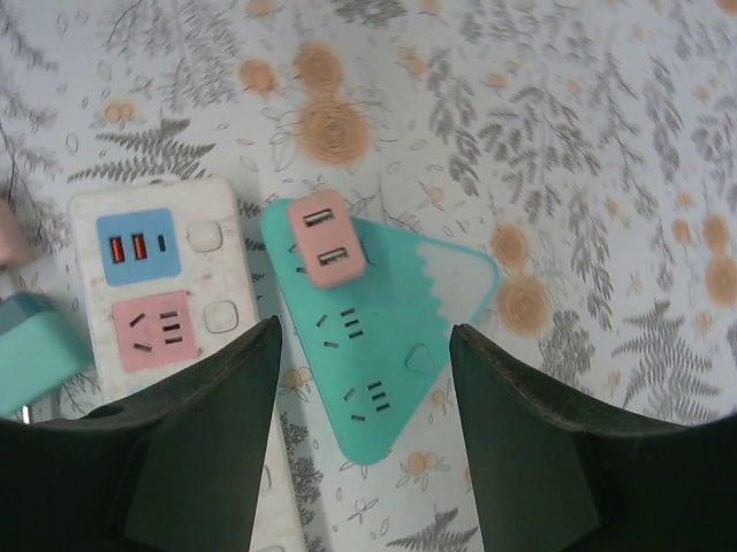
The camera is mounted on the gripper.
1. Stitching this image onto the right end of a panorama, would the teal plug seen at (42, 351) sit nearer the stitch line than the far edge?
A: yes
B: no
A: yes
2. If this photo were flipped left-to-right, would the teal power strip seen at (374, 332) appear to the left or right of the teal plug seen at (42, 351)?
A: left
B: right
A: left
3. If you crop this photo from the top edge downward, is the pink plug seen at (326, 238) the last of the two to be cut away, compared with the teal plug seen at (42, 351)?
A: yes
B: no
B: no
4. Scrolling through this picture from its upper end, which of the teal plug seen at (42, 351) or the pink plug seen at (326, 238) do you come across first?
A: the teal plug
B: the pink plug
B: the pink plug
